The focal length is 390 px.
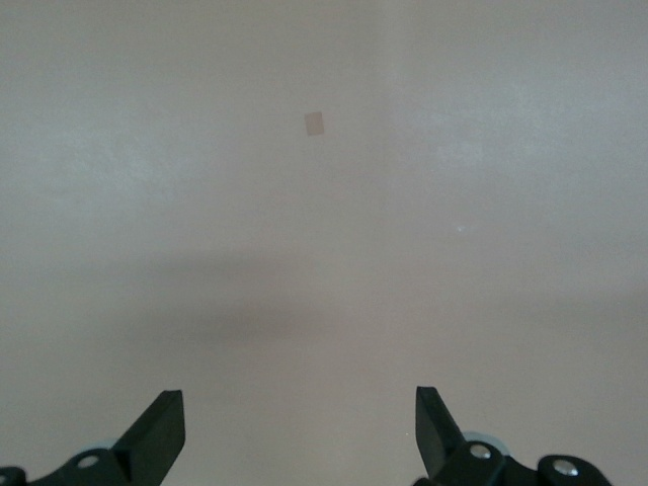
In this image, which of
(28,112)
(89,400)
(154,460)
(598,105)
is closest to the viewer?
(154,460)

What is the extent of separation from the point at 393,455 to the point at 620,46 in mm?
637

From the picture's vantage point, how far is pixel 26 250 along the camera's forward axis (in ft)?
1.899

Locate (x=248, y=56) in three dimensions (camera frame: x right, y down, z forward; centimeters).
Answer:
(-10.4, -25.4, 51.9)

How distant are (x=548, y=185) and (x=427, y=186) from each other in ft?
0.523

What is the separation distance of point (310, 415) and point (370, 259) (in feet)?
0.840

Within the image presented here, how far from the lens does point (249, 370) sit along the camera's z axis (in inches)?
23.11

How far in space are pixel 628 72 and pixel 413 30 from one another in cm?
27.6

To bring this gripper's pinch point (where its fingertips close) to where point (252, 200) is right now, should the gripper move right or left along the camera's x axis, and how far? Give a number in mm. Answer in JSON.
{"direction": "left", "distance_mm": 94}

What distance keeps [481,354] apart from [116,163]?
587 mm

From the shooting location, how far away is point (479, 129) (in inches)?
20.25

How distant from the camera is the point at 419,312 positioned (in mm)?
558

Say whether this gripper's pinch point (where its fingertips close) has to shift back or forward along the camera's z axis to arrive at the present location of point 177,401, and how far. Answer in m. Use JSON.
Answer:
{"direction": "back", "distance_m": 0.020}

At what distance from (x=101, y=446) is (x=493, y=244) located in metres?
0.671

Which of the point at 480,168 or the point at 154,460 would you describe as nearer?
the point at 154,460

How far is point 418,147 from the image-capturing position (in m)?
0.523

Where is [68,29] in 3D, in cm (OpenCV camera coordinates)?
(-35.0, -29.5, 52.7)

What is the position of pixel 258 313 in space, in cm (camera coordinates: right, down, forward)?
(-10.0, 9.6, 57.3)

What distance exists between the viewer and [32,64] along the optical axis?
53.7 centimetres

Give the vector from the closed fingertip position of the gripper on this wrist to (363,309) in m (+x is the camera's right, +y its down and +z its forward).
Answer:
(0.063, 0.026, 0.398)

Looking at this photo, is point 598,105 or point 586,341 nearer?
point 598,105

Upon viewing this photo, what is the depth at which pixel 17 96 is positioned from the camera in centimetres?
54.5

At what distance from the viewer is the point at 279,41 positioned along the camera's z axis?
20.20 inches

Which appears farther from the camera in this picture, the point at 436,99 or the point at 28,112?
the point at 28,112

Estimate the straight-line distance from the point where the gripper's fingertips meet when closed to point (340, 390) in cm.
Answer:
44.6

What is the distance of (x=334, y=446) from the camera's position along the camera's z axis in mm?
598

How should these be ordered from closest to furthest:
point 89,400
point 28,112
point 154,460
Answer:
point 154,460 → point 28,112 → point 89,400
